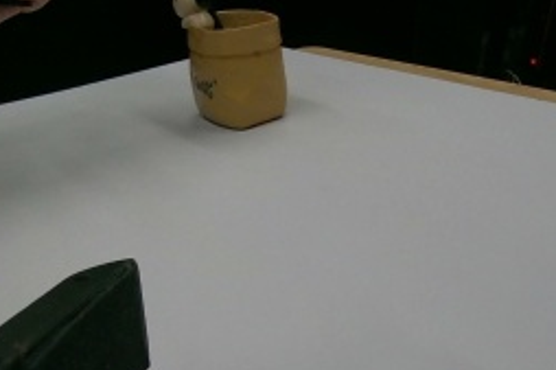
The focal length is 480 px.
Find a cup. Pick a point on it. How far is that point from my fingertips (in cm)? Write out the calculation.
Where the fingertips would meet: at (365, 286), depth ~ 11.2 cm
Cup: at (237, 55), depth ~ 35.6 cm
Ahead = object depth - fingertip depth = 35.6 - 11.2 = 24.4 cm
Right of the fingertips ~ -7.6 cm
Down from the fingertips ~ -15.8 cm
Straight-line distance = sqrt(ahead**2 + right**2 + down**2) = sqrt(24.4**2 + (-7.6)**2 + (-15.8)**2) = 30.0 cm
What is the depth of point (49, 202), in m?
0.298
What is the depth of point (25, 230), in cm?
27.2
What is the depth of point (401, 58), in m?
1.451
